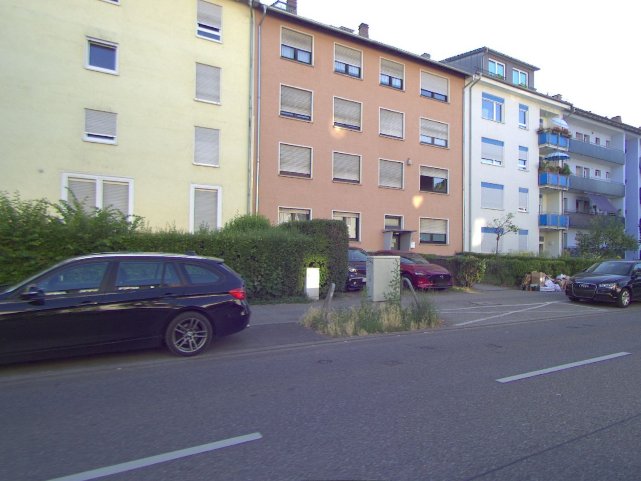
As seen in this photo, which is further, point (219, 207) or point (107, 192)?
point (219, 207)

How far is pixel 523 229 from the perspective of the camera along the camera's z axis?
27.3m

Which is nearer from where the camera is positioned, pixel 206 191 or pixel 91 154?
pixel 91 154

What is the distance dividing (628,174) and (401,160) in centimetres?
2673

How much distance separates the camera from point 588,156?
31.9 metres

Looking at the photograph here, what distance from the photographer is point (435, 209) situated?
926 inches

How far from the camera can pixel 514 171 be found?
26.9 meters

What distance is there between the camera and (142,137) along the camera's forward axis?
16.6m

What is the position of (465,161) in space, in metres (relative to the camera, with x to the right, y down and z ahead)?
(9.28, -4.86, 24.68)

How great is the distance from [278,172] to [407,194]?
788cm

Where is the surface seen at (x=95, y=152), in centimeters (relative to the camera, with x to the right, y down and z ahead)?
(-863, -328, 1590)

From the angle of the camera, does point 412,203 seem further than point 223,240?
Yes

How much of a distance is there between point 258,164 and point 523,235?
19730 millimetres

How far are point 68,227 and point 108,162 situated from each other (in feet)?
25.9

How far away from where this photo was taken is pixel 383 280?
890 cm

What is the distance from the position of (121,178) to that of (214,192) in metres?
3.59

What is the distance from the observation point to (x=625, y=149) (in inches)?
1374

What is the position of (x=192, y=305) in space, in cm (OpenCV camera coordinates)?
(-193, 95, 615)

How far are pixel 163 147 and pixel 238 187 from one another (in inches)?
134

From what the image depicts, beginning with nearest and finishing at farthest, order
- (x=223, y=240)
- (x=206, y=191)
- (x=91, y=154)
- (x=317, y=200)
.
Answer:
(x=223, y=240) < (x=91, y=154) < (x=206, y=191) < (x=317, y=200)

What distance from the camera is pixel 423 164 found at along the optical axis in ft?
76.3

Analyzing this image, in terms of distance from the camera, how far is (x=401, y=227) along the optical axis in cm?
2128

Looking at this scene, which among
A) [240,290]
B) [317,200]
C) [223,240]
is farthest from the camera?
[317,200]
